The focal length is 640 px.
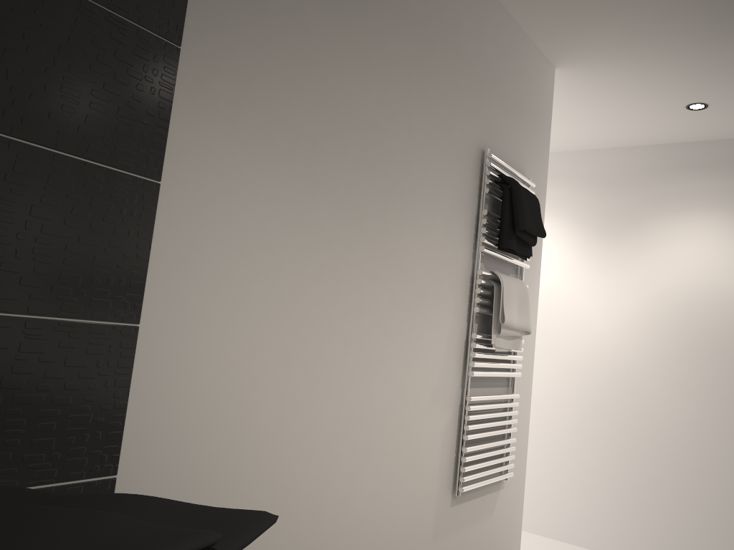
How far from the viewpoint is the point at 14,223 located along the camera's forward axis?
1021mm

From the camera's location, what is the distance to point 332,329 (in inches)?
67.1

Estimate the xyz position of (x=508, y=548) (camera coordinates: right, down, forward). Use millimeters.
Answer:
(606, 1260, 2719)

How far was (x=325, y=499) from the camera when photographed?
1.69m

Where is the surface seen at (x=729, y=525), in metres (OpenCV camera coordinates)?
(1.99, 1.49, 3.49)

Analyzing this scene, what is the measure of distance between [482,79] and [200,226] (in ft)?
4.87

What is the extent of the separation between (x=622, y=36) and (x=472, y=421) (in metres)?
1.75

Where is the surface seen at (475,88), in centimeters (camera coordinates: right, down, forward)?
(41, -62, 238)

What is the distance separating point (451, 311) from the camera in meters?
2.25

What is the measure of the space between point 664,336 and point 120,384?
3.48 metres

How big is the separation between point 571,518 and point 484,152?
267cm

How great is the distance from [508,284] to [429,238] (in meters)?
0.51

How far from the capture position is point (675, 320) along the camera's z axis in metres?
3.80

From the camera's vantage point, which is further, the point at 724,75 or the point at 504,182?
the point at 724,75

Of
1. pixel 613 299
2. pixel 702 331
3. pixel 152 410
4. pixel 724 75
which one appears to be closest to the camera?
pixel 152 410

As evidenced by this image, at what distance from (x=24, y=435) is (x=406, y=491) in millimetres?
1286

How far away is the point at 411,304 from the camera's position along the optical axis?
2030 mm

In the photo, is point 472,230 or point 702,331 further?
point 702,331

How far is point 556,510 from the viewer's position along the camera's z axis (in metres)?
4.01

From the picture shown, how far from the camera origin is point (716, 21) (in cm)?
253

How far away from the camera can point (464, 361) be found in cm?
234

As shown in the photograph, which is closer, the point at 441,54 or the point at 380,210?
the point at 380,210

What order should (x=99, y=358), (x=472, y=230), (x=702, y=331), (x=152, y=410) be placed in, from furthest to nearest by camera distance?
(x=702, y=331) → (x=472, y=230) → (x=152, y=410) → (x=99, y=358)
